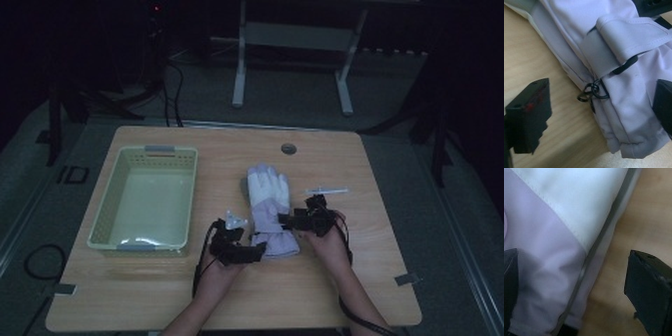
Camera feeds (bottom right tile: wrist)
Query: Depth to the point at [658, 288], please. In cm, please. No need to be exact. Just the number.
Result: 8
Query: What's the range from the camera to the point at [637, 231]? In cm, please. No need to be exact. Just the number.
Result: 15
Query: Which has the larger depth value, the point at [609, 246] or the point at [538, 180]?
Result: point at [609, 246]
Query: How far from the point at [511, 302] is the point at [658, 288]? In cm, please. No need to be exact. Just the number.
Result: 5
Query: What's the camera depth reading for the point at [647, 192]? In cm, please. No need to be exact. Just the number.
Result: 16
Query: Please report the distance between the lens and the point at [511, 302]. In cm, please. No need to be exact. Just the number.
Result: 8
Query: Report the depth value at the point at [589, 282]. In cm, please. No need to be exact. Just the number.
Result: 13
